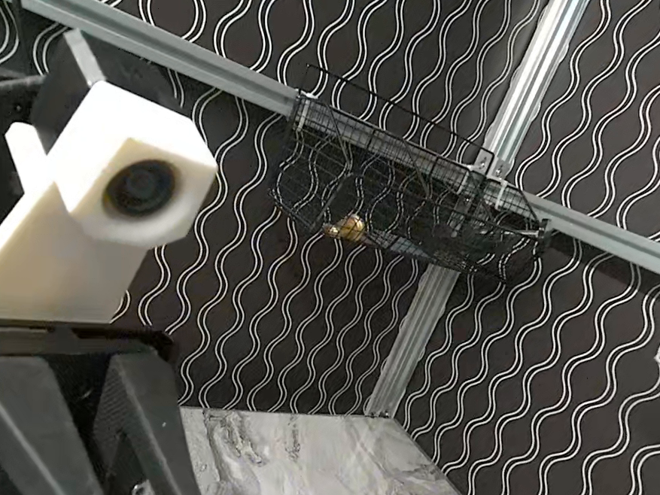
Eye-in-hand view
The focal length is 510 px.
How do the point at x=566, y=171 and the point at x=251, y=462 compare, which is closer to the camera?
point at x=251, y=462
Which has the larger distance to the camera, the point at x=635, y=144 or the point at x=141, y=409?
point at x=635, y=144
Does the point at x=384, y=193 appear closer to the camera than the point at x=358, y=494 in this picture? Answer yes or no.
no
